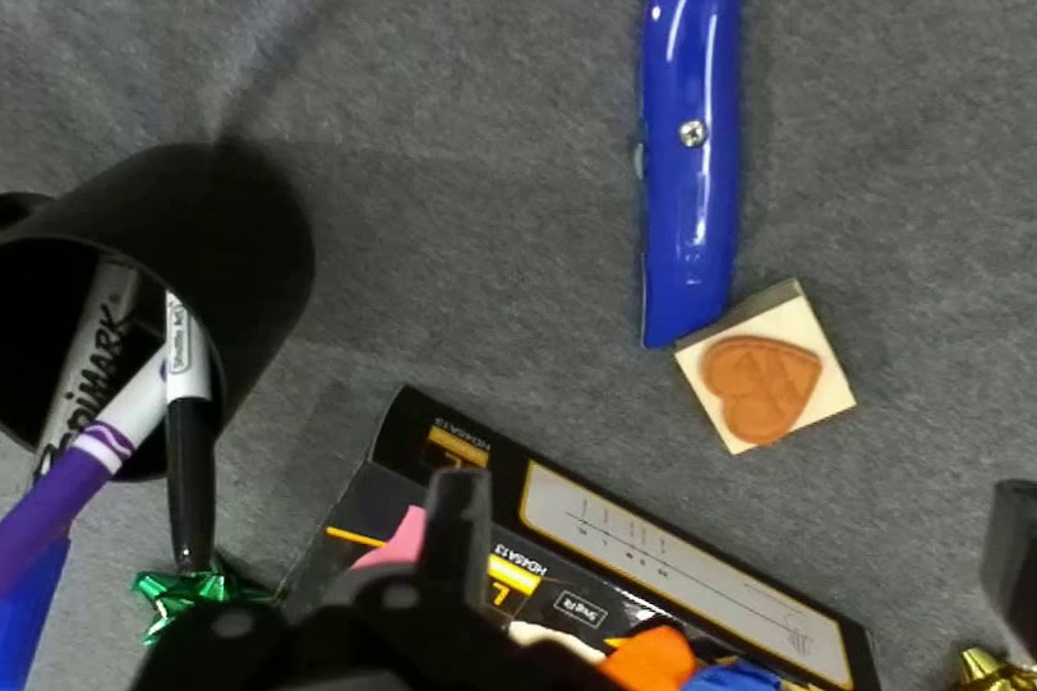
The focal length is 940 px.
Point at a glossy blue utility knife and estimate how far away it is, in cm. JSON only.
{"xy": [694, 5], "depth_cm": 29.5}
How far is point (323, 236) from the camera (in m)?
0.361
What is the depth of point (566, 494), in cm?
39.5
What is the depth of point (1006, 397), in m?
0.374
